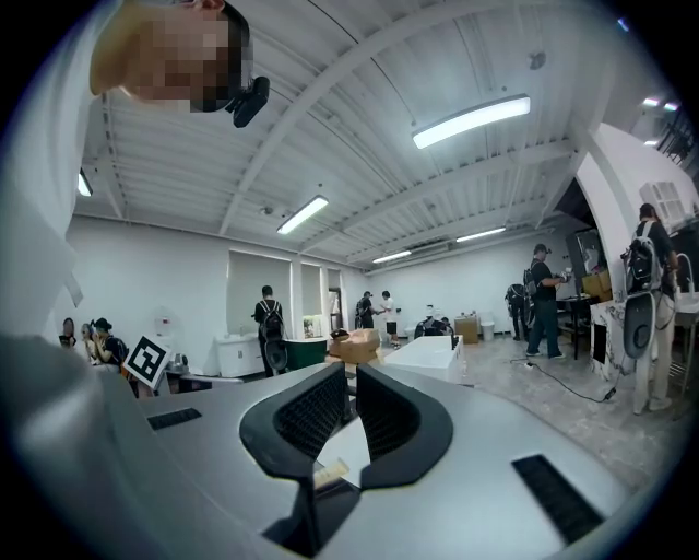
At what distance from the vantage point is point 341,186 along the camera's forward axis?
2174 mm

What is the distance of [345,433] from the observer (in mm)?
444

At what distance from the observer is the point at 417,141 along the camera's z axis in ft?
3.821

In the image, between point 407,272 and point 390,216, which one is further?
point 407,272

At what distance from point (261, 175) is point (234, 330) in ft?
9.184

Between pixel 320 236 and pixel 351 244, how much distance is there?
98.0cm

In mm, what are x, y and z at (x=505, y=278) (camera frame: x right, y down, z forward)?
(3977, -67, 3398)

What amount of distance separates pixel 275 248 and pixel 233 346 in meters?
2.348

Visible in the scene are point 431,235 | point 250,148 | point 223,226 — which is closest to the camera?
point 250,148

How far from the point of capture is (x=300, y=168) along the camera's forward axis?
69.51 inches

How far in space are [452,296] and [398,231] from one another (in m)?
2.427

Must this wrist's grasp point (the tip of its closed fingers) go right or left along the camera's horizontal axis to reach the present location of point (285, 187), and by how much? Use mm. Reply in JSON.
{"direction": "left", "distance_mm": 935}

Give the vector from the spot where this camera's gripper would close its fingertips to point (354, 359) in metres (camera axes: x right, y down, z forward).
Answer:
(0.044, 1.611, 3.202)

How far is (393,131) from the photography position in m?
1.347

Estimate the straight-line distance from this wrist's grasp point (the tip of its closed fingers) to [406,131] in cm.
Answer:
211.8

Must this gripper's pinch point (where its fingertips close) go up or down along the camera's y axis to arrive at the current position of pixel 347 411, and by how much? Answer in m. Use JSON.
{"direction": "down", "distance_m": 0.432}

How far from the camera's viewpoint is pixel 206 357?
2.225 metres

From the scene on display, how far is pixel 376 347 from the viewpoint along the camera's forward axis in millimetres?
3622

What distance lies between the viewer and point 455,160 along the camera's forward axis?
166.6 centimetres

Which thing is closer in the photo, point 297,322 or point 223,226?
point 223,226

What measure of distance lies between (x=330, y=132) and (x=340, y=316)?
444.8cm

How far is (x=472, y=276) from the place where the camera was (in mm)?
3942

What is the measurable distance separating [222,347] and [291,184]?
8.871 feet

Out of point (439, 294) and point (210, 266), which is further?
point (439, 294)

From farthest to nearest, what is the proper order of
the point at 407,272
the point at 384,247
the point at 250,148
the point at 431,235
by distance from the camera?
the point at 407,272, the point at 384,247, the point at 431,235, the point at 250,148

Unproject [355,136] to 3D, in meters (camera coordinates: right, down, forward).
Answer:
(0.030, -1.510, 1.396)

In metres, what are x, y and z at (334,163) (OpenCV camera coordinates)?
(-0.217, -1.425, 1.751)
